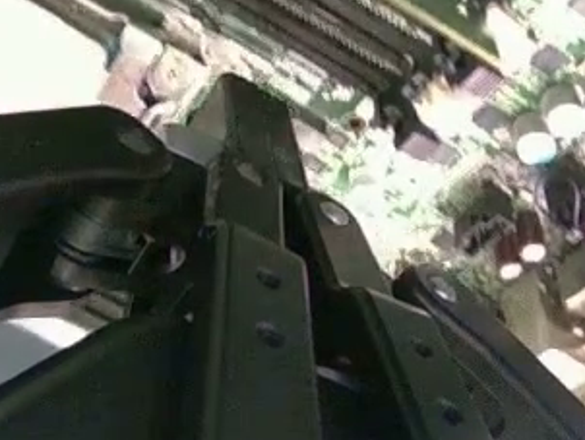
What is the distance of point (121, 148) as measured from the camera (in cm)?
10.8

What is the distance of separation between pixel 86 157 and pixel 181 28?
0.277 feet

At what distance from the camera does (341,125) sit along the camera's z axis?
0.193 m

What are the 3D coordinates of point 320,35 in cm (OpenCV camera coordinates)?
(0.6, -4.2, 17.4)

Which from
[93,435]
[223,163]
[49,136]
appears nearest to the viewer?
[93,435]

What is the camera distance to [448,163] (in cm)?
19.8

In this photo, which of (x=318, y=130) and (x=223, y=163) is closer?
(x=223, y=163)

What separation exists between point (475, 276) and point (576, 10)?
3.22 inches

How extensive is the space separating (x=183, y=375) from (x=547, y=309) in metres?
0.147

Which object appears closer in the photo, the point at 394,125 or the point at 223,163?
the point at 223,163

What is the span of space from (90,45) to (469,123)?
0.304ft

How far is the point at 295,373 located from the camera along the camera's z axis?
8.0cm

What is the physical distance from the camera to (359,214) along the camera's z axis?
21.2cm

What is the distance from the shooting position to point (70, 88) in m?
0.184

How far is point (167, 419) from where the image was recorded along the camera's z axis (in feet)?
0.247

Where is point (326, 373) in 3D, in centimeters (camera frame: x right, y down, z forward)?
(0.4, 1.9, 9.7)

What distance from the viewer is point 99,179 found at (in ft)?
0.329

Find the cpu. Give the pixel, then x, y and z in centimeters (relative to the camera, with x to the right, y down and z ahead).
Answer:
(4, 47), at (-7.0, -4.2, 17.7)
